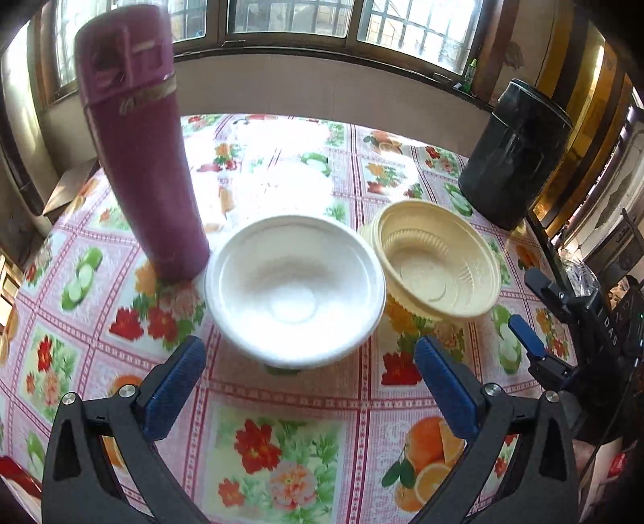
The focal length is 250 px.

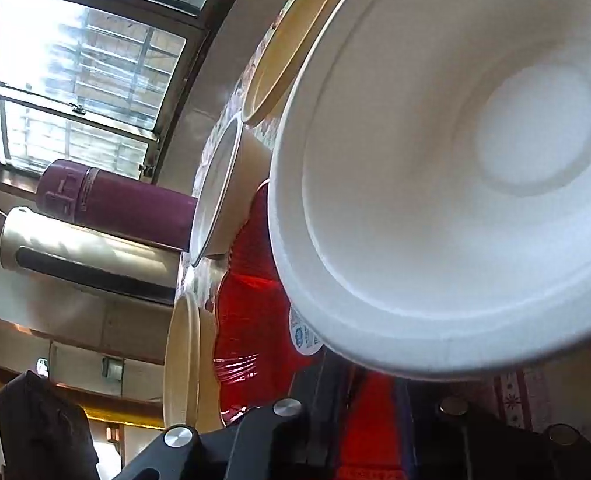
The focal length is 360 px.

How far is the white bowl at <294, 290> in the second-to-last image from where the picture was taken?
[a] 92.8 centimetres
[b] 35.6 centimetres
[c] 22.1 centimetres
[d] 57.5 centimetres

[c]

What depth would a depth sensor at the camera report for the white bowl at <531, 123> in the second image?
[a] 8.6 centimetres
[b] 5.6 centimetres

[a]

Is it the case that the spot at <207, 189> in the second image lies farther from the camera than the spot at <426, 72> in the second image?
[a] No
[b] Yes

[b]

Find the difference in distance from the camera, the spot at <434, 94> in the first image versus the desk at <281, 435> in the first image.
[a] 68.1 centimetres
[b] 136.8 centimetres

[a]

